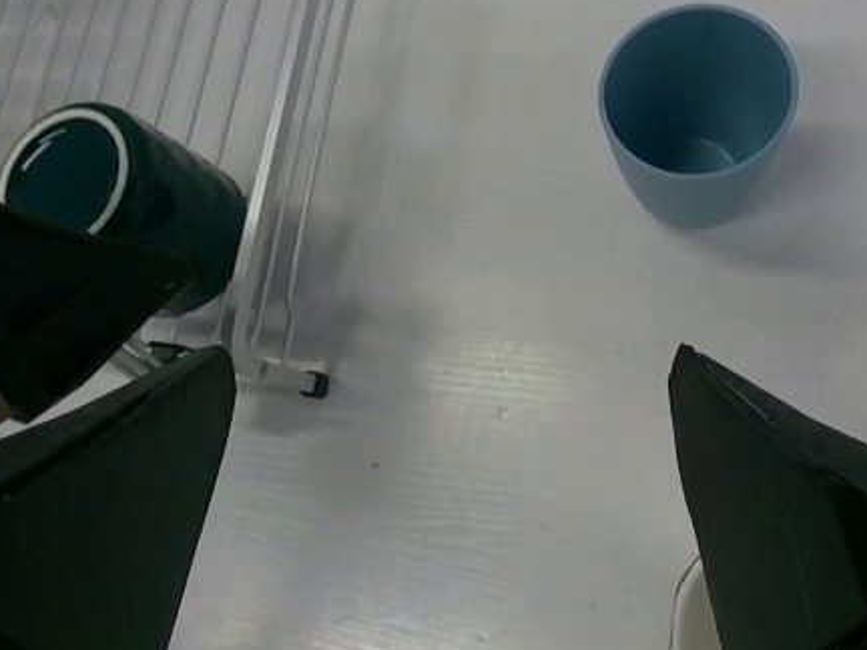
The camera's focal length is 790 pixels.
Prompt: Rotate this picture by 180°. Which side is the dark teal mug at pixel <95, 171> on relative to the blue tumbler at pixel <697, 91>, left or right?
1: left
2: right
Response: 2

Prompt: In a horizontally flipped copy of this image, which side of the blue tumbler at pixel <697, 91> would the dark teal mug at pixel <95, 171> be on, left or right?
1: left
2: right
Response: 2

